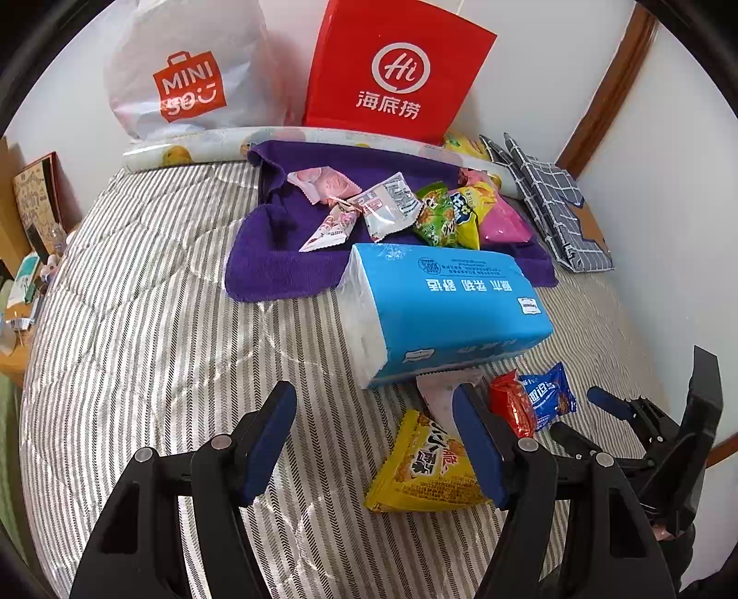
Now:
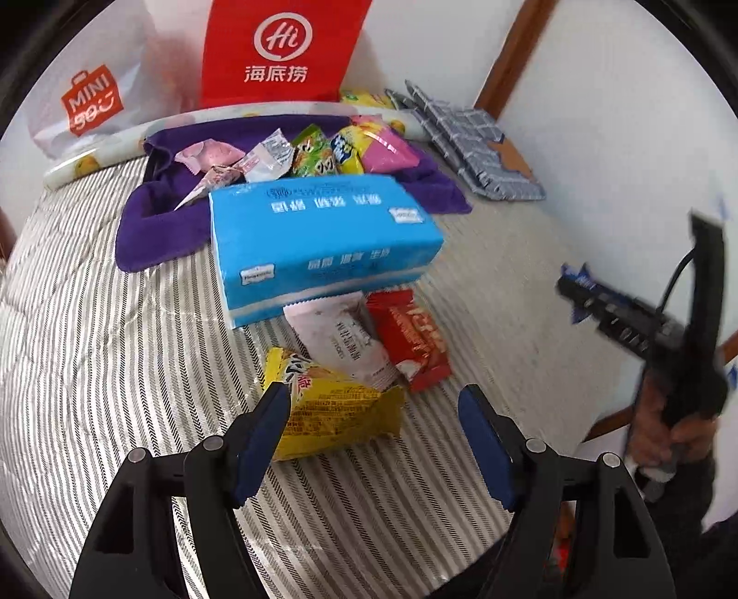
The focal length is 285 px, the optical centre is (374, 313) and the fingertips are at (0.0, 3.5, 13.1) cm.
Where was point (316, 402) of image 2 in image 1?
[461, 478]
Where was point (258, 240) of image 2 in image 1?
[420, 320]
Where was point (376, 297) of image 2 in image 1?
[497, 378]
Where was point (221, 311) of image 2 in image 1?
[350, 368]
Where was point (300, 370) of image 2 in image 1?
[442, 443]
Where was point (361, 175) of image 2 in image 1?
[480, 245]
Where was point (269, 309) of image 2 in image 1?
[405, 377]
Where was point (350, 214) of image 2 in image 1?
[491, 302]
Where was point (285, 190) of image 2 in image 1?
[435, 264]
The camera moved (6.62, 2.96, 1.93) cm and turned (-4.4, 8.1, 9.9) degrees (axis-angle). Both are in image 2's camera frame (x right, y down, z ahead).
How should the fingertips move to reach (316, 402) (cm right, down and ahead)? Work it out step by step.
In image 1: (461, 478)
Lens distortion: too large to triangulate
Depth by eye ≈ 12.3 cm
Right of the camera ≈ -2.6 cm
Down from the camera ≈ 4.0 cm
From the fingertips = (right, down, depth) − fingertips = (-2.6, 4.0, 12.3) − (0.0, 3.5, 13.1) = (-2.6, 0.5, -0.8) cm
Between the fingers? maybe
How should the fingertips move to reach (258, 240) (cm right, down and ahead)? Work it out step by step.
In image 1: (420, 320)
Lens distortion: too large to triangulate
Depth by eye ≈ 14.3 cm
Right of the camera ≈ -6.3 cm
Down from the camera ≈ -4.0 cm
From the fingertips = (right, down, depth) − fingertips = (-6.3, -4.0, 14.3) − (0.0, 3.5, 13.1) = (-6.3, -7.5, 1.2) cm
Between the fingers? no
